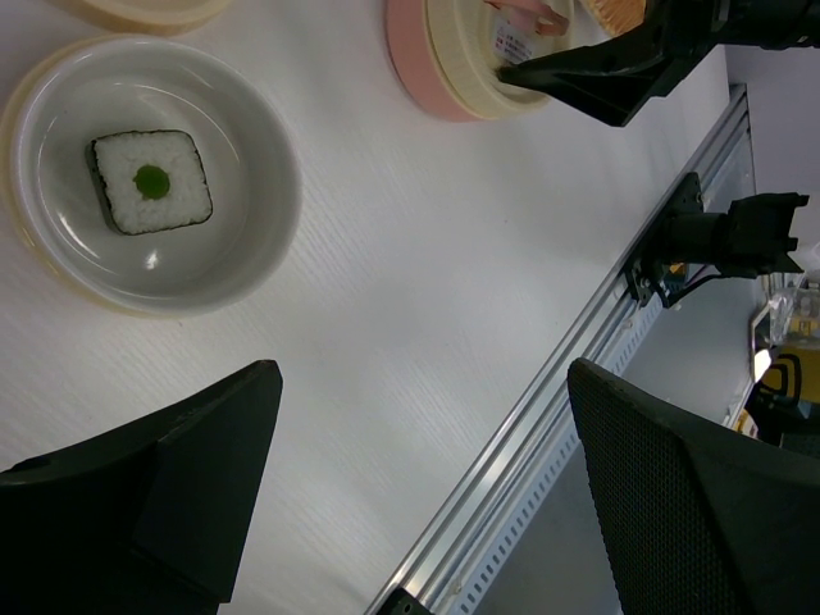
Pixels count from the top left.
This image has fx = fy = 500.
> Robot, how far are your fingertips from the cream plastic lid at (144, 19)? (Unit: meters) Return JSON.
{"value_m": 0.200}
